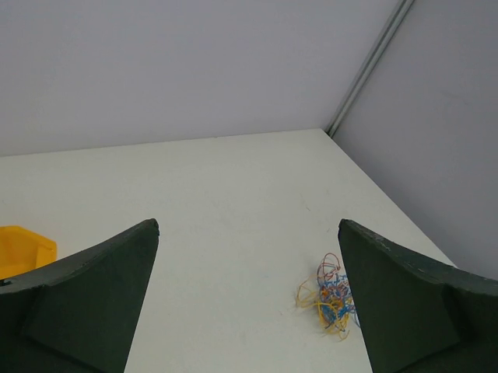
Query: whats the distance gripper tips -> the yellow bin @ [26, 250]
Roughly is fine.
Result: Approximately 0.42 m.
